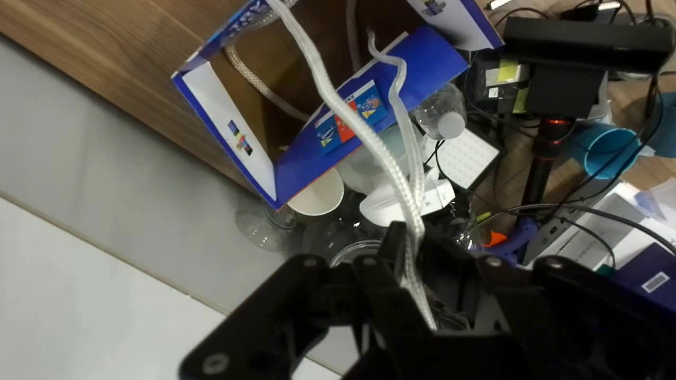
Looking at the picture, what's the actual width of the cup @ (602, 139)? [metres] The span of the cup @ (602, 139) from edge to edge is 0.076 metres.
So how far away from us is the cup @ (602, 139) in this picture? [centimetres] From the viewpoint of this photo, the cup @ (602, 139) is 55.8 centimetres away.
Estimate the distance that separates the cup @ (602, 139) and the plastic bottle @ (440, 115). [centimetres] The actual distance between the cup @ (602, 139) and the plastic bottle @ (440, 115) is close to 29.9 centimetres.
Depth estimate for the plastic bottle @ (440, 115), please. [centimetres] From where the picture was taken, the plastic bottle @ (440, 115) is about 42.4 centimetres away.
